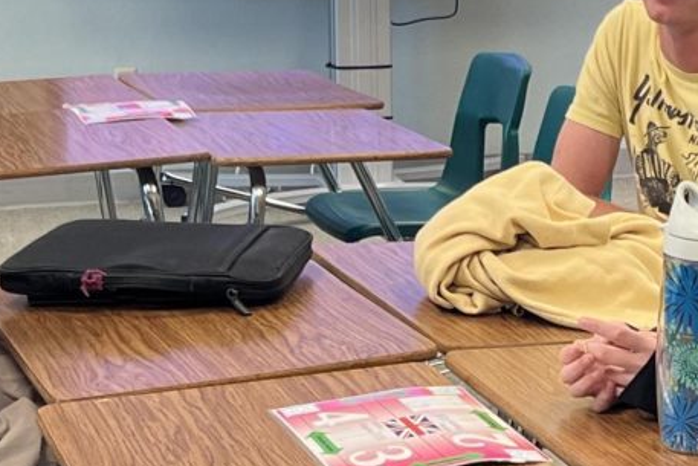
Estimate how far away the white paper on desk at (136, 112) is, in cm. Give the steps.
Edges: (70, 114), (191, 109)
True size ≈ 25.3 cm
Apparent size = √((191 − 70)² + (114 − 109)²) = 121 px
Focal length ≈ 1820 px
Distance from the camera = focal length × true size / apparent size = 1820 × 25.3 / 121 = 380.5 cm
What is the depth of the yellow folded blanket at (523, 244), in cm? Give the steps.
Edges: (413, 241), (662, 274)
True size ≈ 29.9 cm
Apparent size = √((662 − 413)² + (274 − 241)²) = 251 px
Distance from the camera = focal length × true size / apparent size = 1820 × 29.9 / 251 = 216.8 cm
